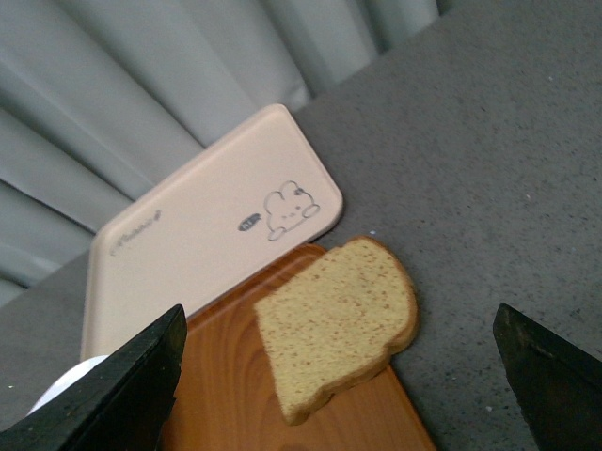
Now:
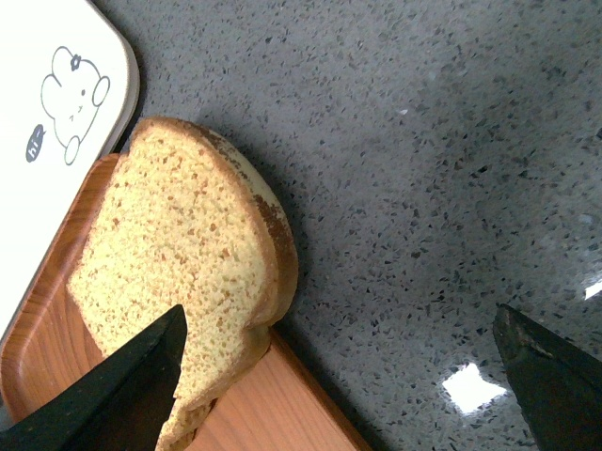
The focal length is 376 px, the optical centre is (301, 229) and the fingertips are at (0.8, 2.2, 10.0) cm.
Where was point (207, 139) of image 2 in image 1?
[393, 254]
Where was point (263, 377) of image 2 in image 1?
[370, 391]
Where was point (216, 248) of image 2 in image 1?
[382, 303]
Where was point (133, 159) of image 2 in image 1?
[344, 250]
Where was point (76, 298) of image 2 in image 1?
[259, 312]
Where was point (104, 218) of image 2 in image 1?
[308, 273]
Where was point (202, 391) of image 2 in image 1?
[343, 376]
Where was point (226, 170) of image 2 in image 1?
[400, 269]
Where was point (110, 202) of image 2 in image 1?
[317, 266]
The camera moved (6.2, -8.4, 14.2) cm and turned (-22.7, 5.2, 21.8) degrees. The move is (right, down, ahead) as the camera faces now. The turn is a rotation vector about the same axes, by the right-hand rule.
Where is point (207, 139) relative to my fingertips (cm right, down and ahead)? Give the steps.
Match in image 1: (393, 254)
Lens distortion: small
Without the rotation = (393, 254) rotated by (22.7, -5.2, -21.8) degrees = (337, 72)
Shift in x = 337 − 207 = 130 px
Pixels from centre = 337 − 301 = 36 px
Depth = (focal length × move right − pixels from centre × move ahead) / shift = (376 × 6.2 − 36 × 14.2) / 130 = (2331.2 − 511.2) / 130 = 1820 / 130 = 14.0 cm
Right of the camera = (x − centre x) × depth / focal length = (207 − 301) × 14.0 / 376 = -3.5 cm
Down from the camera = (y − centre y) × depth / focal length = (139 − 229) × 14.0 / 376 = -3.4 cm
From the fingertips = (right, down, depth) − fingertips = (-3.5, -3.4, 14.0) − (0.8, 2.2, 10.0) = (-4.3, -5.6, 4.0) cm
Between the fingers? no
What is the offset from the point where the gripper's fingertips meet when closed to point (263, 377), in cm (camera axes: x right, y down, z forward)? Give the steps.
Match in image 1: (370, 391)
Lens distortion: small
Without the rotation = (370, 391) rotated by (22.7, -5.2, -21.8) degrees = (356, 208)
Shift in y = 208 − 377 = -169 px
Pixels from centre = 208 − 229 = -21 px
Depth = (focal length × move down − pixels from centre × move ahead) / shift = (376 × (-8.4) − (-21) × 14.2) / (-169) = (-3158.4 − (-298.2)) / (-169) = -2860.2 / (-169) = 16.9 cm
Right of the camera = (x − centre x) × depth / focal length = (263 − 301) × 16.9 / 376 = -1.7 cm
Down from the camera = (y − centre y) × depth / focal length = (377 − 229) × 16.9 / 376 = 6.7 cm
From the fingertips = (right, down, depth) − fingertips = (-1.7, 6.7, 16.9) − (0.8, 2.2, 10.0) = (-2.5, 4.5, 6.9) cm
Between the fingers? no
